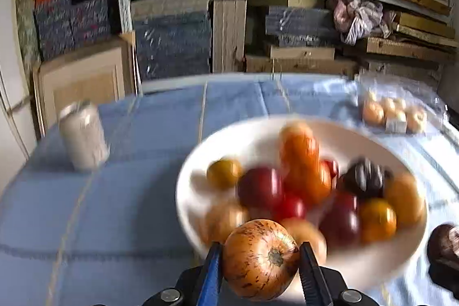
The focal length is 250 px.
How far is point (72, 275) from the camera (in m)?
0.18
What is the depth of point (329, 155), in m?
0.32
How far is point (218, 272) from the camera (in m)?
0.10
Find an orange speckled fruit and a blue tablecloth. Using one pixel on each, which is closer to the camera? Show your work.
Orange speckled fruit: pixel (260, 260), depth ~ 10.6 cm
Blue tablecloth: pixel (98, 233), depth ~ 22.3 cm
Compare the depths: 10.6 < 22.3
Closer: orange speckled fruit
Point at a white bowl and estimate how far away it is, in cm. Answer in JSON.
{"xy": [196, 168], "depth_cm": 25.9}
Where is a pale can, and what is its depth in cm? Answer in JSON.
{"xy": [83, 140], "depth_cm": 27.0}
